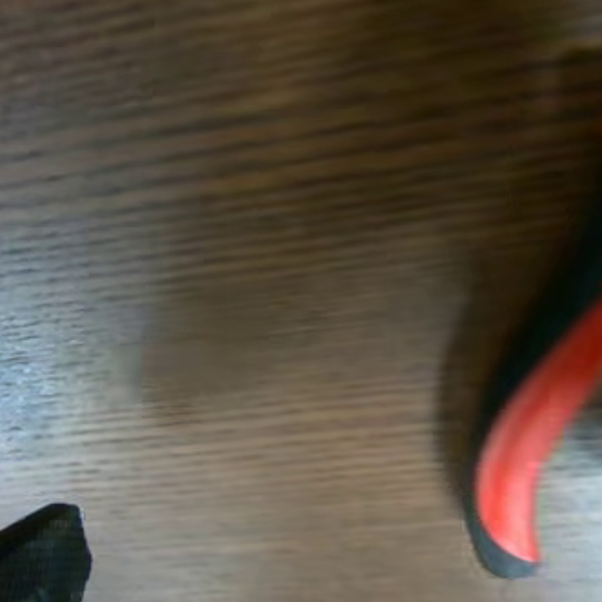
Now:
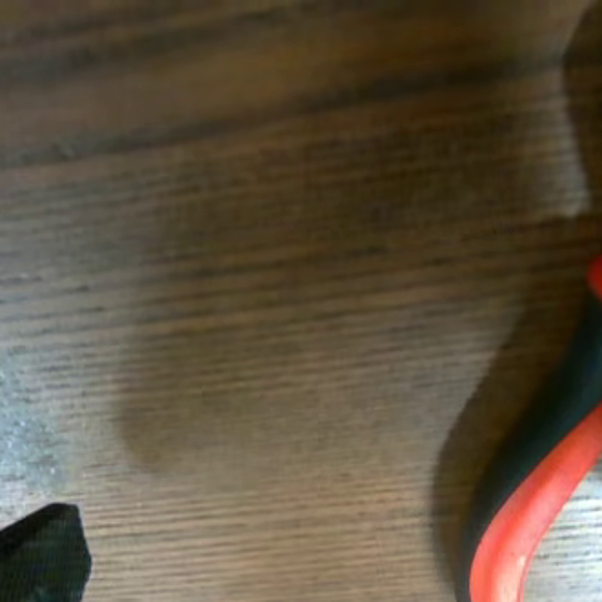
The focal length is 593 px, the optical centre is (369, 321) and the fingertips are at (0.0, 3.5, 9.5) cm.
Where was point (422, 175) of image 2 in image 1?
out of view
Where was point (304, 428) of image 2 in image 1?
[290, 319]
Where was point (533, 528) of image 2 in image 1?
[548, 434]
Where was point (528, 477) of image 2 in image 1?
[543, 370]
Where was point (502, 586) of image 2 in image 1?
[514, 500]
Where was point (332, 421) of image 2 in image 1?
[320, 310]
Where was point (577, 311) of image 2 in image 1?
[600, 172]
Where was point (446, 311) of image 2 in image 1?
[448, 176]
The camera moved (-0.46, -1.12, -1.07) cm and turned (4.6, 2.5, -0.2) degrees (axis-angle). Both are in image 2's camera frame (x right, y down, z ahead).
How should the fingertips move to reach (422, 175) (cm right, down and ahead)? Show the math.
Same point in image 1: out of view, so can't triangulate
Depth ≈ 7.9 cm
Right of the camera = (x - centre x) * depth / focal length = (422 - 369) * 7.9 / 593 = 0.7 cm
Down from the camera = (y - centre y) * depth / focal length = (175 - 321) * 7.9 / 593 = -1.9 cm
Offset = (right, down, depth) - fingertips = (0.7, -1.9, 7.9) - (0.0, 3.5, 9.5) = (0.7, -5.4, -1.6) cm
Is that point where the fingertips would close? no
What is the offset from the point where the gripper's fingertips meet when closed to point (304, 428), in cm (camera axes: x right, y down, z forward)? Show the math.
Same point in image 1: (290, 319)
Lens distortion: small
With the camera's turn undone = (290, 319) rotated by (-4.6, -2.5, 0.2) degrees = (263, 367)
Shift in y = 367 - 428 = -61 px
Pixels from centre = 367 - 321 = 46 px
Depth = (focal length * move down - pixels from centre * move ahead) / shift = (593 * (-1.12) - 46 * (-1.07)) / (-61) = (-664.16 - (-49.22)) / (-61) = -614.94 / (-61) = 10.1 cm
Right of the camera = (x - centre x) * depth / focal length = (304 - 369) * 10.1 / 593 = -1.1 cm
Down from the camera = (y - centre y) * depth / focal length = (428 - 321) * 10.1 / 593 = 1.8 cm
Offset = (right, down, depth) - fingertips = (-1.1, 1.8, 10.1) - (0.0, 3.5, 9.5) = (-1.1, -1.7, 0.6) cm
Is that point where the fingertips would close? maybe
